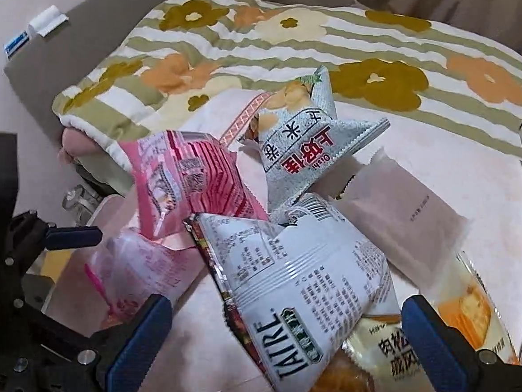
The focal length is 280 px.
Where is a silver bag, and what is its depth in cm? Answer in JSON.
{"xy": [306, 286], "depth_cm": 11.9}
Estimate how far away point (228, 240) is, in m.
0.133
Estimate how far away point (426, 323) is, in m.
0.086
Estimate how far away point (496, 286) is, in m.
0.173
